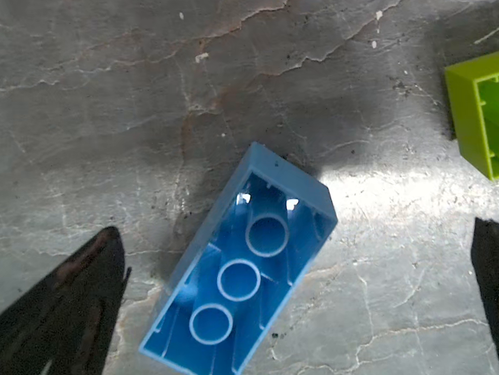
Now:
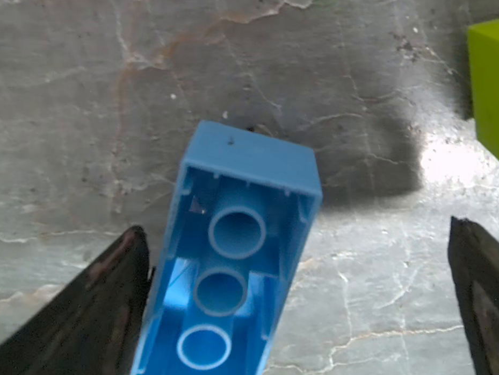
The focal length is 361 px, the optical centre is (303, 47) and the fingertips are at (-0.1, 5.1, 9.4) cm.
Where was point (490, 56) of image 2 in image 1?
[461, 89]
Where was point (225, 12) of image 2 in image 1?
[262, 67]
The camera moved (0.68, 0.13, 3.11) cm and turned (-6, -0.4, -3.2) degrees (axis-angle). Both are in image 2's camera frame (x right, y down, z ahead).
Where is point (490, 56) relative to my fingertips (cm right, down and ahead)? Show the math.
In image 1: (461, 89)
Lens distortion: small
Without the rotation = (461, 89) rotated by (6, 0.4, 3.2) degrees = (461, 60)
Parallax in x = 461 - 490 = -29 px
Pixels from centre = 461 - 303 = 158 px
Depth = (focal length × move right - pixels from centre × move ahead) / parallax = (361 × 0.68 - 158 × 3.11) / (-29) = (245.48 - 491.38) / (-29) = -245.9 / (-29) = 8.5 cm
Right of the camera = (x - centre x) × depth / focal length = (490 - 303) × 8.5 / 361 = 4.4 cm
Down from the camera = (y - centre y) × depth / focal length = (56 - 47) × 8.5 / 361 = 0.2 cm
From the fingertips = (right, down, depth) - fingertips = (4.4, 0.2, 8.5) - (-0.1, 5.1, 9.4) = (4.5, -4.9, -0.9) cm
Between the fingers? no
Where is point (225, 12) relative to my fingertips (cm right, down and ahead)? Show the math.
In image 1: (262, 67)
Lens distortion: small
Without the rotation = (262, 67) rotated by (6, 0.4, 3.2) degrees = (265, 27)
Parallax in x = 265 - 225 = 40 px
Pixels from centre = 265 - 303 = -38 px
Depth = (focal length × move right - pixels from centre × move ahead) / parallax = (361 × 0.68 - (-38) × 3.11) / 40 = (245.48 - (-118.18)) / 40 = 363.66 / 40 = 9.1 cm
Right of the camera = (x - centre x) × depth / focal length = (225 - 303) × 9.1 / 361 = -2.0 cm
Down from the camera = (y - centre y) × depth / focal length = (12 - 47) × 9.1 / 361 = -0.9 cm
From the fingertips = (right, down, depth) - fingertips = (-2.0, -0.9, 9.1) - (-0.1, 5.1, 9.4) = (-1.9, -6.0, -0.3) cm
Between the fingers? no
